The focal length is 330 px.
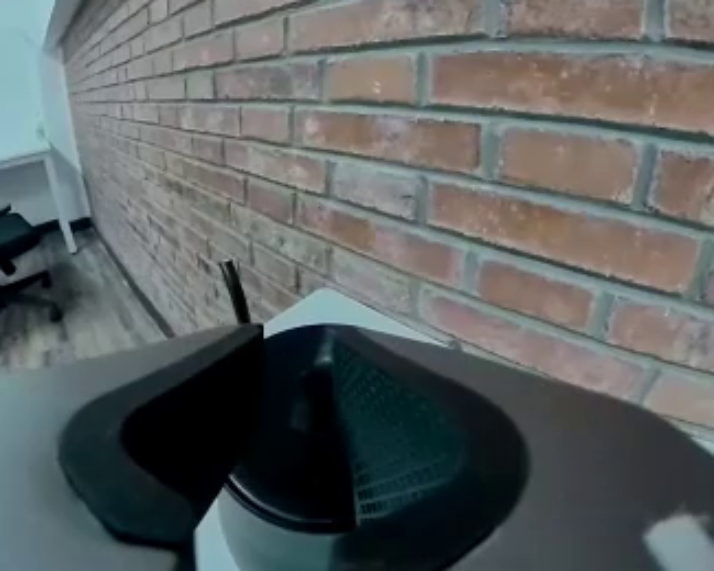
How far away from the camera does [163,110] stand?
1.756ft

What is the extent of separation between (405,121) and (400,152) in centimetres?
2.9

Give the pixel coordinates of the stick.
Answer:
(233,288)

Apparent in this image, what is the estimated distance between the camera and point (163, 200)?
0.715 m

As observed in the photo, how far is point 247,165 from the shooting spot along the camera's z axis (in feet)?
1.425

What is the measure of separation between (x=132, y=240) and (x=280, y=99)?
1.082 metres

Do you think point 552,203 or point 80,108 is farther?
point 80,108

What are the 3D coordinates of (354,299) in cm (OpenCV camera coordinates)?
(-0.2, 1.8, 41.6)

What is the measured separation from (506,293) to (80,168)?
2.460 meters

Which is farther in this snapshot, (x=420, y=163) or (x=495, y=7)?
(x=420, y=163)

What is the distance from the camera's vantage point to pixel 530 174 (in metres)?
0.228

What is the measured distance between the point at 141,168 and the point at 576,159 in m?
0.954

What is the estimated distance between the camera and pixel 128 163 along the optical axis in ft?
2.686

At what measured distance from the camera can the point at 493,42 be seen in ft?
0.620

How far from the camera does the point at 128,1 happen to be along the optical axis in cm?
45.6

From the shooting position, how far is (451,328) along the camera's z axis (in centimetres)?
34.5

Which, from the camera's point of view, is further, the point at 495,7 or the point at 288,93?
the point at 288,93

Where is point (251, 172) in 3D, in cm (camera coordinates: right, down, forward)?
(-15.0, -15.7, 43.2)
